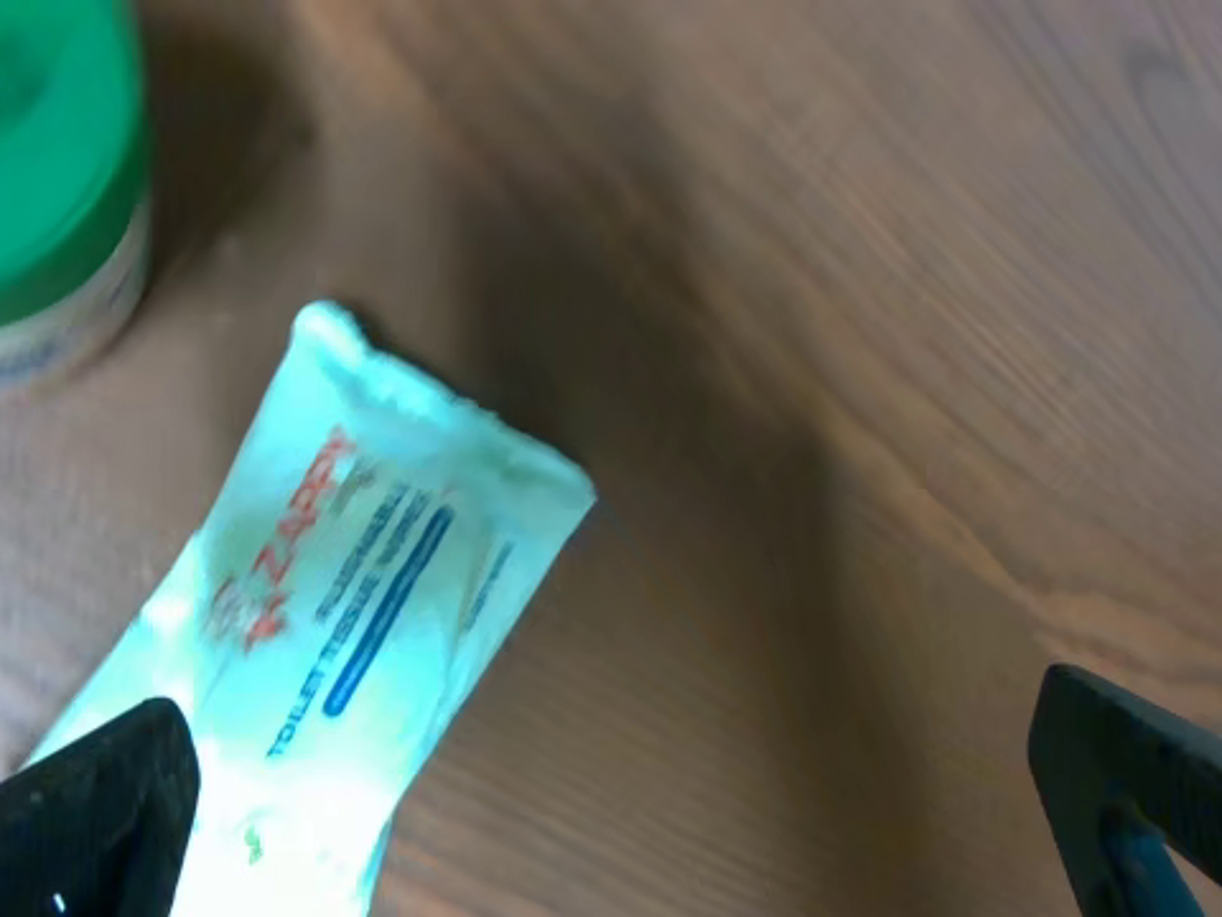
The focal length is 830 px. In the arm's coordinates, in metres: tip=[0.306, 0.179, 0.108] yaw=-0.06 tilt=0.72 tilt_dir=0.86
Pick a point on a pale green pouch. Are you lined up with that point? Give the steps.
Pale green pouch: pixel (314, 635)
Spot straight below the gripper: (387, 664)
Offset right in the picture ≈ -0.015 m
Offset up in the picture ≈ 0.007 m
Picture right, in the arm's axes = (cos(yaw), sin(yaw)) = (cos(-0.06), sin(-0.06)) = (0.998, -0.060)
Picture up, in the arm's axes = (-sin(yaw), cos(yaw)) = (0.060, 0.998)
Move = offset right × picture right + offset up × picture up = -0.015 × (0.998, -0.060) + 0.007 × (0.060, 0.998) = (-0.015, 0.008) m
Goal = tip + move = (0.306, 0.179) + (-0.015, 0.008) = (0.291, 0.187) m
Length of the move = √((-0.015)² + 0.008²) = 0.017 m
Lined up (within 0.02 m)? 0.017 < 0.02, so yes
